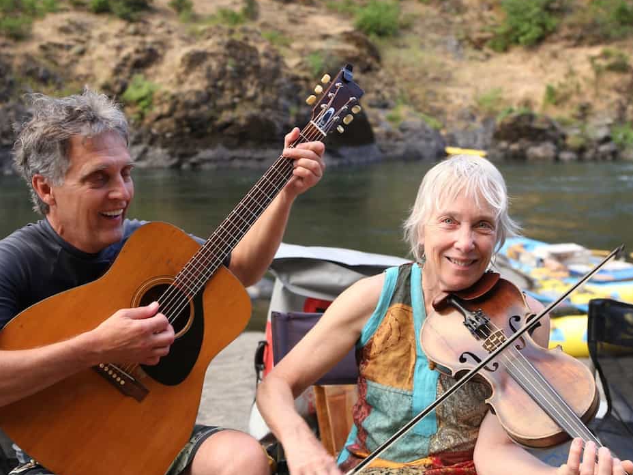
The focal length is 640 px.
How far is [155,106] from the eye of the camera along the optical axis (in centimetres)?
2593

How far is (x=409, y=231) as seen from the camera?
1942 millimetres

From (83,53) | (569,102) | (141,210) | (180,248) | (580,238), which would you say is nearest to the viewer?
(180,248)

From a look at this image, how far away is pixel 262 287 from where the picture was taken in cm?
835

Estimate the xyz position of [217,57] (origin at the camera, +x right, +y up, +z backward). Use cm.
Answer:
(-418, 757, -2715)

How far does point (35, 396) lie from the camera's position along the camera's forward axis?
1739 mm

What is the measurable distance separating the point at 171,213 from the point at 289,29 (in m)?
25.3

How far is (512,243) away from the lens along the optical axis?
9.05m

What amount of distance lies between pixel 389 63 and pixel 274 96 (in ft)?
47.9

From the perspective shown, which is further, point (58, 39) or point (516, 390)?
point (58, 39)

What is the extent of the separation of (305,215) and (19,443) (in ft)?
48.6

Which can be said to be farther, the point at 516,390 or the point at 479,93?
the point at 479,93

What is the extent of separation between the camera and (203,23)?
3505 centimetres

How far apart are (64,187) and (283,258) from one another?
5.22 feet

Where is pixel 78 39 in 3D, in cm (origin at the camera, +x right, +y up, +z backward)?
(-1106, 921, -2991)

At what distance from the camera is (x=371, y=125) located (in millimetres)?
29668

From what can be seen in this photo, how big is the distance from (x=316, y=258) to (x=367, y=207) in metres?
14.2

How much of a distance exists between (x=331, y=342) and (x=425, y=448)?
15.2 inches

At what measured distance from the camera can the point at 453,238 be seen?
1.74 metres

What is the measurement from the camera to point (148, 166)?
25097 millimetres

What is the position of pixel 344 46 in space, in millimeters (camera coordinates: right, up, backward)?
(1471, 10173, -34456)

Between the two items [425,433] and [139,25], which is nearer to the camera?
[425,433]

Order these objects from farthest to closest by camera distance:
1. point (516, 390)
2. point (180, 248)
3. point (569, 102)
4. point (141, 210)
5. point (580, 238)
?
1. point (569, 102)
2. point (141, 210)
3. point (580, 238)
4. point (180, 248)
5. point (516, 390)
